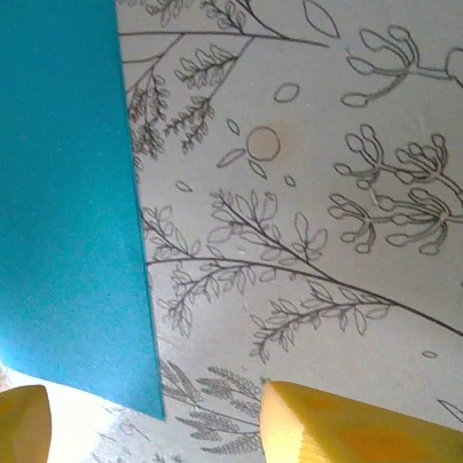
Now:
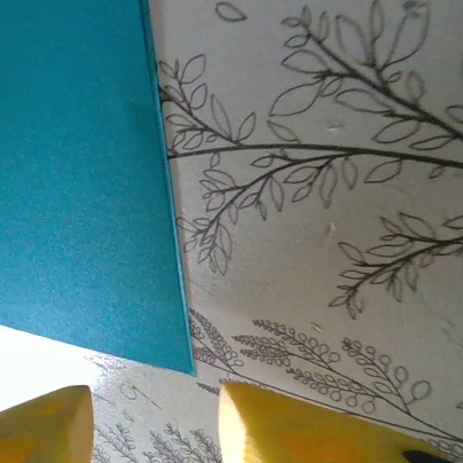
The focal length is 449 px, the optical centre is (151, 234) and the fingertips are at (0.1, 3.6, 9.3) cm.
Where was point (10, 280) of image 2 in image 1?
[40, 332]
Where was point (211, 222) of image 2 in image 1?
[179, 303]
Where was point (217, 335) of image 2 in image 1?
[186, 379]
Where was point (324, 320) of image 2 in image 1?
[248, 365]
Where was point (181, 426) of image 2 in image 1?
[165, 454]
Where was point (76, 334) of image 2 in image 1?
[90, 382]
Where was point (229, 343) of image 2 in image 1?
[194, 384]
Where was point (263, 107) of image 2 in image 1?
[203, 237]
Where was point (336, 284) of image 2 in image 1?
[252, 341]
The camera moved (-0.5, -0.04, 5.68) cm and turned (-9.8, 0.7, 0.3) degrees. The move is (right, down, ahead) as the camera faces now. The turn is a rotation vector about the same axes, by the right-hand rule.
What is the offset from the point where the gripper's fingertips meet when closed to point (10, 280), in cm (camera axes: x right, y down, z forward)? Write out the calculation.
Match in image 1: (40, 332)
Lens distortion: small
Corrected for the turn = (40, 332) rotated by (9.8, -0.7, -0.3) degrees = (37, 254)
Shift in x = 37 − 10 = 27 px
Pixels from centre = 37 − 151 = -114 px
Depth = (focal length × move right − pixels from centre × move ahead) ÷ shift = (449 × (-0.5) − (-114) × 5.68) ÷ 27 = (-224.5 − (-647.52)) ÷ 27 = 423.02 ÷ 27 = 15.7 cm
Right of the camera = (x − centre x) × depth ÷ focal length = (10 − 151) × 15.7 ÷ 449 = -4.9 cm
Down from the camera = (y − centre y) × depth ÷ focal length = (280 − 234) × 15.7 ÷ 449 = 1.6 cm
Offset = (right, down, depth) − fingertips = (-4.9, 1.6, 15.7) − (0.1, 3.6, 9.3) = (-5.0, -2.0, 6.4) cm
Between the fingers? no
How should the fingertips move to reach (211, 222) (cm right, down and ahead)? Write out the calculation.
Match in image 1: (179, 303)
Lens distortion: small
Corrected for the turn = (179, 303) rotated by (9.8, -0.7, -0.3) degrees = (173, 226)
Shift in x = 173 − 211 = -38 px
Pixels from centre = 173 − 151 = 22 px
Depth = (focal length × move right − pixels from centre × move ahead) ÷ shift = (449 × (-0.5) − 22 × 5.68) ÷ (-38) = (-224.5 − 124.96) ÷ (-38) = -349.46 ÷ (-38) = 9.2 cm
Right of the camera = (x − centre x) × depth ÷ focal length = (211 − 151) × 9.2 ÷ 449 = 1.2 cm
Down from the camera = (y − centre y) × depth ÷ focal length = (222 − 234) × 9.2 ÷ 449 = -0.2 cm
Offset = (right, down, depth) − fingertips = (1.2, -0.2, 9.2) − (0.1, 3.6, 9.3) = (1.1, -3.8, -0.1) cm
Between the fingers? no
